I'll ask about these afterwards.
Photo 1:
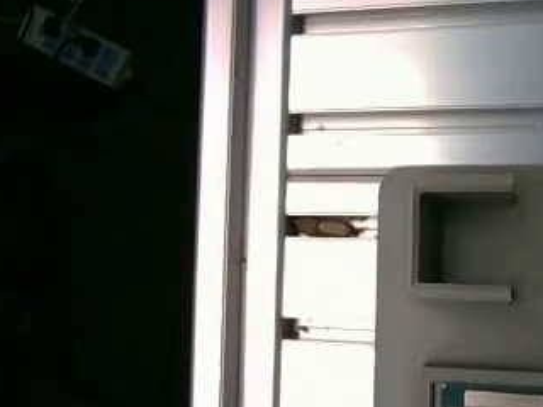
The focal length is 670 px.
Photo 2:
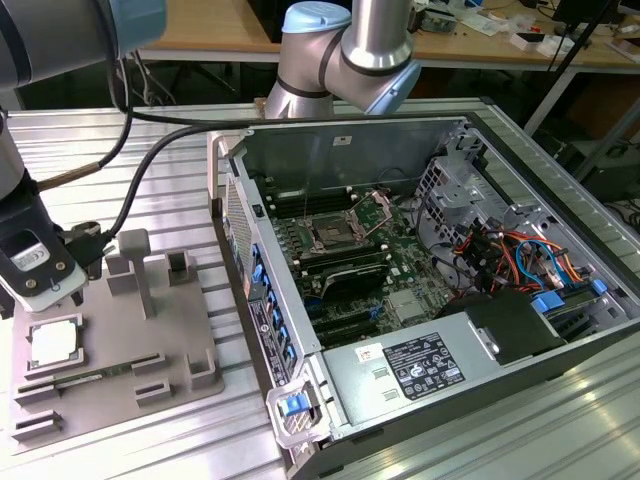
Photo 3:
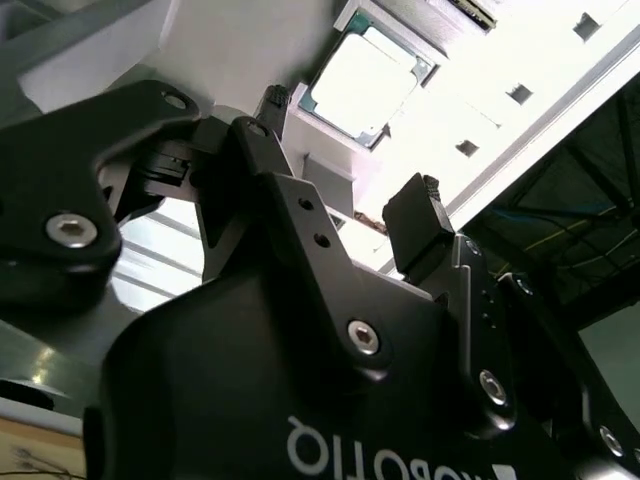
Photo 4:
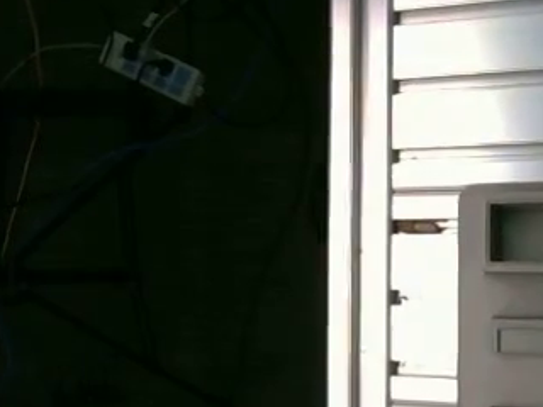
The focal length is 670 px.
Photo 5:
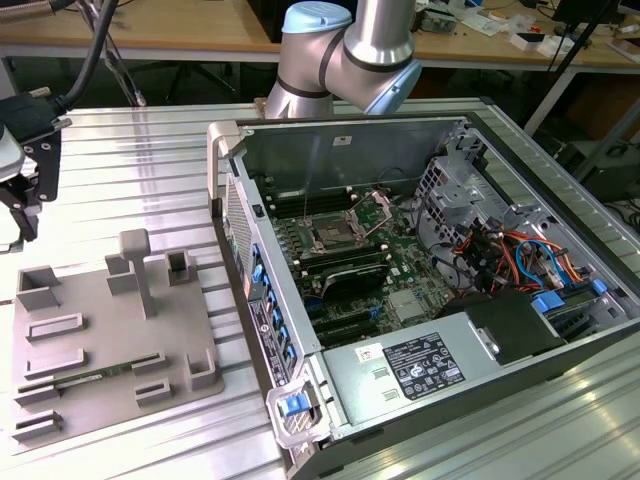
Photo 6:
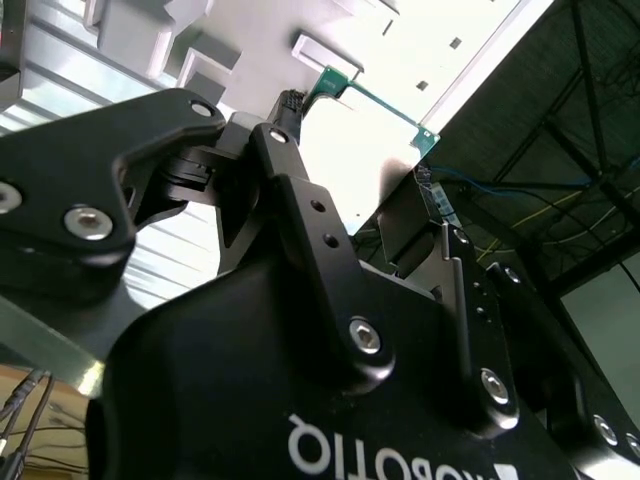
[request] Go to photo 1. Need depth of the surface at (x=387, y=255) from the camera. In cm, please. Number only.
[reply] 24.4
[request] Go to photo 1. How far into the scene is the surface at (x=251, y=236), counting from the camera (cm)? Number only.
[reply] 26.8
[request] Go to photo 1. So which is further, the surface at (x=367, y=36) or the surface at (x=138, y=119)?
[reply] surface at (x=138, y=119)
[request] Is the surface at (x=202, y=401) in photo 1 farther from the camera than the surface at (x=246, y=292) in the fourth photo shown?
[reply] No.
